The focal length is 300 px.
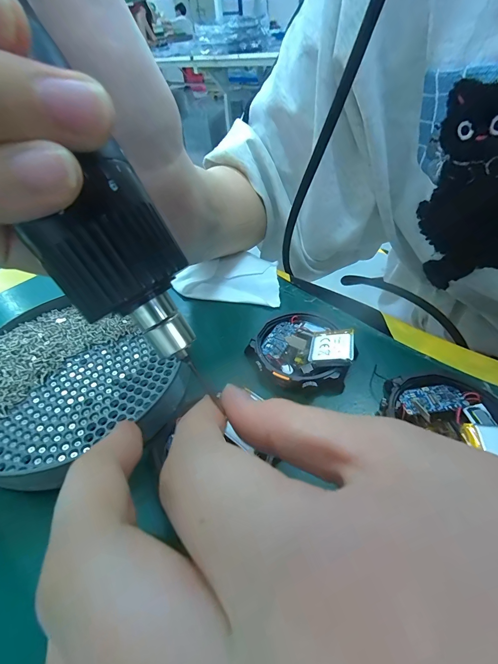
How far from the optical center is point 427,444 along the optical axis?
71 mm

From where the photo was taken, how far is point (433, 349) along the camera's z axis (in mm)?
162

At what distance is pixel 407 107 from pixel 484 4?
0.054m

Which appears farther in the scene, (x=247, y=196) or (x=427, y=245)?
(x=247, y=196)

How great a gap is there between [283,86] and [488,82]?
12.6 cm

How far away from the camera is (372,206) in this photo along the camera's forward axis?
0.230 meters

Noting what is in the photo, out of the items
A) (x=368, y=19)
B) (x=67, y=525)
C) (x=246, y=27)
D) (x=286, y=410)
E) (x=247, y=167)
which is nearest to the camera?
(x=67, y=525)

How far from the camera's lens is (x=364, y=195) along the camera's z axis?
22.9 centimetres

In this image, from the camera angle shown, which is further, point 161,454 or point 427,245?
point 427,245

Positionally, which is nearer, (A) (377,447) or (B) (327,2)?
(A) (377,447)

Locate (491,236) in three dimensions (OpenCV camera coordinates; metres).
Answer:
(0.126, -0.050, 0.156)

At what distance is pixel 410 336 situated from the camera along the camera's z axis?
170 millimetres

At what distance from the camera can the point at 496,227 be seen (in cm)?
15.3

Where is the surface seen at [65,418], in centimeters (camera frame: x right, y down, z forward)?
(-8.5, 4.0, 14.0)

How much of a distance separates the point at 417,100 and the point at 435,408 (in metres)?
0.175

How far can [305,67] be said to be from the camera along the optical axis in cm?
19.4

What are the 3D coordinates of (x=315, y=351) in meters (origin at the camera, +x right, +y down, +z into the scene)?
(0.034, 0.010, 0.153)

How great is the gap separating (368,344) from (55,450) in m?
0.163

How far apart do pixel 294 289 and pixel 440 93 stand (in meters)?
0.125

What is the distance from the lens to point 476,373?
0.496ft

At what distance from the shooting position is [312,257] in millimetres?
263

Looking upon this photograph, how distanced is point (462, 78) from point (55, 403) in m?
0.247

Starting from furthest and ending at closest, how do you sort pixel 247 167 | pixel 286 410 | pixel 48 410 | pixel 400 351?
pixel 247 167
pixel 400 351
pixel 48 410
pixel 286 410
